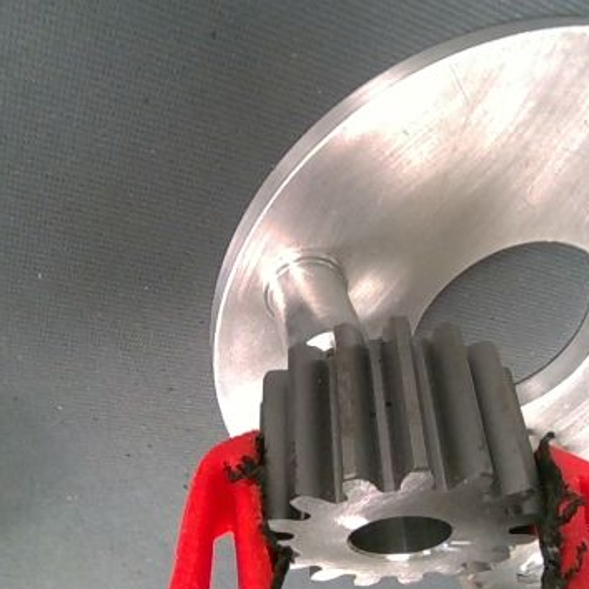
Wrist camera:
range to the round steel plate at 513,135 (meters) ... 0.121
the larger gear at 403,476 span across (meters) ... 0.036
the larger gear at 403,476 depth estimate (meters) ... 0.080
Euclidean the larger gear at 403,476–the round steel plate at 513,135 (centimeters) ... 7.2
